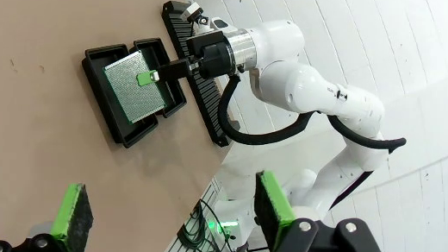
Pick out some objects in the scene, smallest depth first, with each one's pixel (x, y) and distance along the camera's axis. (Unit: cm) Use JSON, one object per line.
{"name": "black plastic tray", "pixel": [122, 131], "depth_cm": 58.9}
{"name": "black plastic tray", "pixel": [153, 51], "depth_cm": 79.8}
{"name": "black slotted rack", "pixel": [207, 94], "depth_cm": 98.9}

